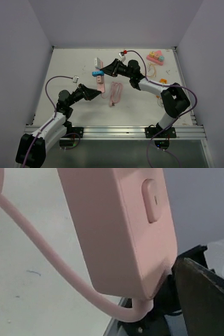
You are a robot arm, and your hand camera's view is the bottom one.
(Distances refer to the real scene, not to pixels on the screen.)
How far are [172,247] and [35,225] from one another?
12.29 inches

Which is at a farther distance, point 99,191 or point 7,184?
point 7,184

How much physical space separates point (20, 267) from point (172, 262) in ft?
0.881

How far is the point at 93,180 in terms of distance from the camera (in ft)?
0.391

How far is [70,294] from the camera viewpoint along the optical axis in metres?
0.448

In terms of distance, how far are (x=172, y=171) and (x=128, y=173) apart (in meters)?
0.711

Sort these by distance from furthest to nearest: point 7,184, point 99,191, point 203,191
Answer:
1. point 203,191
2. point 7,184
3. point 99,191

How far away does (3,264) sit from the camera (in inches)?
14.34

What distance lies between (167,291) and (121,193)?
47.3cm

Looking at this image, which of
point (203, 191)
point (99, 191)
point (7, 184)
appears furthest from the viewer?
point (203, 191)

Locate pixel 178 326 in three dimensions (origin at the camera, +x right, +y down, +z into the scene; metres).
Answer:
(0.119, 0.131, 0.624)

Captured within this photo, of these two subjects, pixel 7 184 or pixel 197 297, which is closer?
pixel 197 297

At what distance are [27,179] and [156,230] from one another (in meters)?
0.358

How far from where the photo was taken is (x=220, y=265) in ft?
1.662

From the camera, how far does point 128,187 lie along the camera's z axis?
123 mm

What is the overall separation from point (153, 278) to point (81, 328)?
1.045ft

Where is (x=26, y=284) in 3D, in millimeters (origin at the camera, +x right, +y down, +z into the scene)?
(-98, 37, 386)

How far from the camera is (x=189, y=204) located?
32.42 inches

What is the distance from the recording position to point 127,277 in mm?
138

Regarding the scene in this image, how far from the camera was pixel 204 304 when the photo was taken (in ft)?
0.378

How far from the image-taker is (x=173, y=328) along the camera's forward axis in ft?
2.088

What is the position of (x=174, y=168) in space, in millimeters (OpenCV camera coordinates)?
(151, -203, 793)
